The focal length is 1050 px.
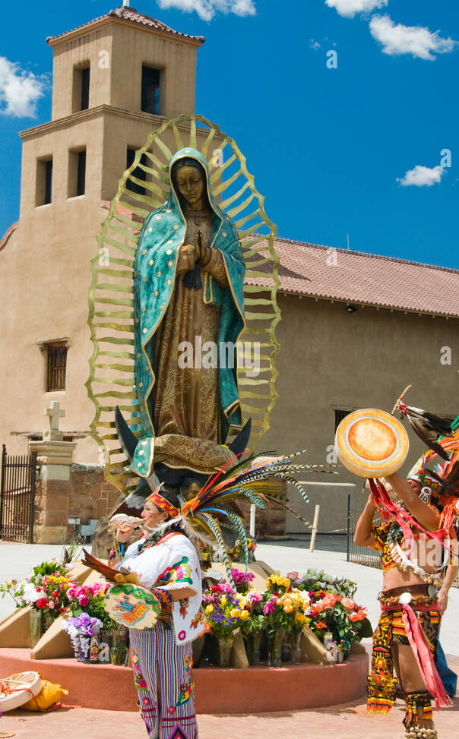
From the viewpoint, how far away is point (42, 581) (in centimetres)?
878

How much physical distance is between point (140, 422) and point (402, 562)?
3.93 metres

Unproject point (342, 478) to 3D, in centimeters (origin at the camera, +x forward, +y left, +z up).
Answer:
(2957, -319, -307)

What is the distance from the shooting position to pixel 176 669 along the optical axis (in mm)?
5861

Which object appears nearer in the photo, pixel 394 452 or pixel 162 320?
pixel 394 452

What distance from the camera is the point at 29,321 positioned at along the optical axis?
103 ft

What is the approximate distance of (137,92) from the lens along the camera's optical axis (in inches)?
1185

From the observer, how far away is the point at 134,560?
5887 millimetres

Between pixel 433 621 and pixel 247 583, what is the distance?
106 inches

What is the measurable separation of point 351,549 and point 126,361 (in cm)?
621

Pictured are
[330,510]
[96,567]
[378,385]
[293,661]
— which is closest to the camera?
[96,567]

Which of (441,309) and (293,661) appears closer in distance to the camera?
(293,661)

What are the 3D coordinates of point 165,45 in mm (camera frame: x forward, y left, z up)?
(30612, 1867, 9401)

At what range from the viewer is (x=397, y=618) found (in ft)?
20.1

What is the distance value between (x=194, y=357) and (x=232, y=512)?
4.82 feet

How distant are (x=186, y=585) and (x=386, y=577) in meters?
1.28

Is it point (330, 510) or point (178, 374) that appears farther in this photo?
point (330, 510)

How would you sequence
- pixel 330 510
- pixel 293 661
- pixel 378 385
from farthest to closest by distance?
pixel 378 385, pixel 330 510, pixel 293 661

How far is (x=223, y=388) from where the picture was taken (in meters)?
9.78

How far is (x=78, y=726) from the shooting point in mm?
7196

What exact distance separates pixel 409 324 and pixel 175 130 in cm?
2176

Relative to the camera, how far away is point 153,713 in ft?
19.1

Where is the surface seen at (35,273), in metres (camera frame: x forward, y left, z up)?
(31.21, 5.79, 2.87)
